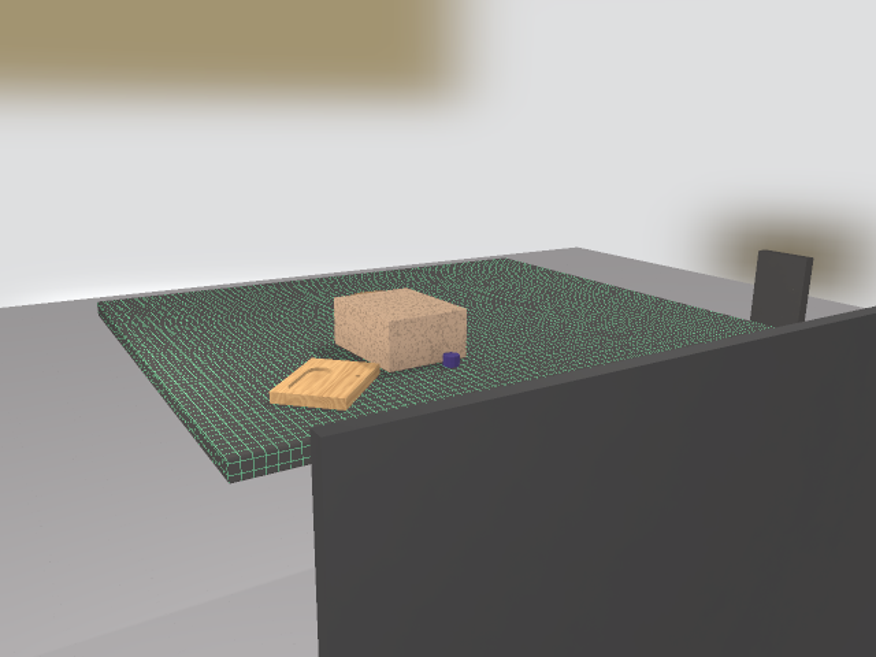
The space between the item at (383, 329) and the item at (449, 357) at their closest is 0.7 cm.
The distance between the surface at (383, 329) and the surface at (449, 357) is 10.6 cm.
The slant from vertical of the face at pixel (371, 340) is 0°.
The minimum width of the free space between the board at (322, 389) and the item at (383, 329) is 1.4 cm.
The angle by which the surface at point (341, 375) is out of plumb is 90°.
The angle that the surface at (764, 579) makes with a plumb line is 0°.
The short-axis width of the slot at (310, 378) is 3.5 cm.
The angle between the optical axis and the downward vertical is 75°.
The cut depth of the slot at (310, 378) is 0.5 cm.
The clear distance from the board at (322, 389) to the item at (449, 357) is 9.8 cm.
